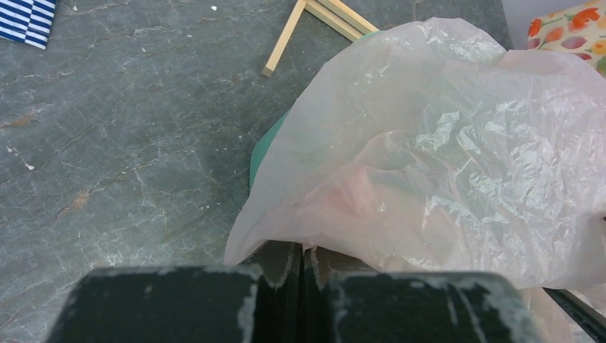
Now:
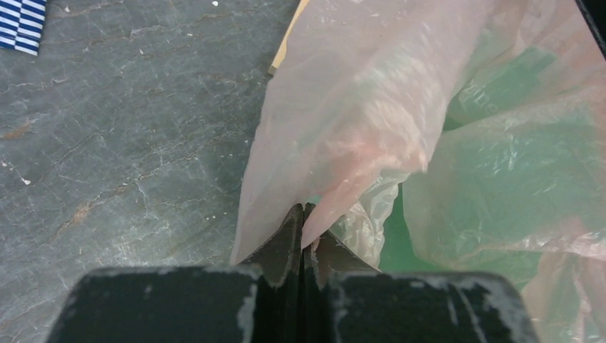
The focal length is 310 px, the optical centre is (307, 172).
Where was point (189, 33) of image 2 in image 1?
[189, 35]
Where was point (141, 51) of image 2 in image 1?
[143, 49]
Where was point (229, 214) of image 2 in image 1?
[222, 204]
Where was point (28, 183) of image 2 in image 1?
[31, 168]
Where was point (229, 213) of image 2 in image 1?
[222, 203]
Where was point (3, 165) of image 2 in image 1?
[9, 150]
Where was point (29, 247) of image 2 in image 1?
[30, 229]
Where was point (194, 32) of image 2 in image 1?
[194, 34]
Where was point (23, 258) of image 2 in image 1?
[24, 239]
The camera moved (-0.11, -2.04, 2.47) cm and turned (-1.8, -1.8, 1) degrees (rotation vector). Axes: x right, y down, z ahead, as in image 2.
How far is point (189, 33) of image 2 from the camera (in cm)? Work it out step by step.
Same point in image 1: (189, 35)
Lens distortion: small
Without the rotation = (189, 35) rotated by (1.8, 1.8, -1) degrees = (196, 27)
Parallax in x = 196 - 189 = 7 px, too small to triangulate
Depth by eye ≈ 37.3 cm
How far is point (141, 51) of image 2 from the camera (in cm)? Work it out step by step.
Same point in image 1: (143, 49)
Lens distortion: small
Without the rotation = (143, 49) rotated by (1.8, 1.8, -1) degrees = (151, 42)
Parallax in x = 151 - 141 = 10 px
Pixels from centre = 151 - 307 = -156 px
Depth = (focal length × move right - pixels from centre × move ahead) / parallax = (310 × (-0.11) - (-156) × 2.47) / 10 = (-34.1 - (-385.32)) / 10 = 351.22 / 10 = 35.1 cm
